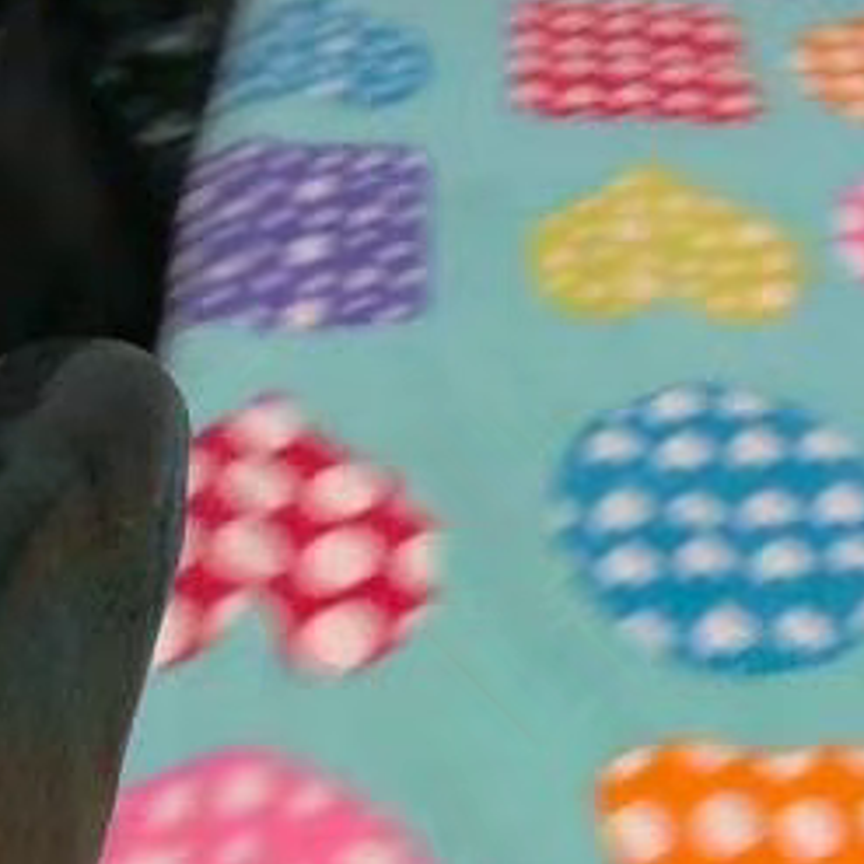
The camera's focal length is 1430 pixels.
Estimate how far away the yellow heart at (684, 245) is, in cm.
66.5
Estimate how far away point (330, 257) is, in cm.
63.4
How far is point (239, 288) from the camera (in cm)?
61.1
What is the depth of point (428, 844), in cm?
41.9
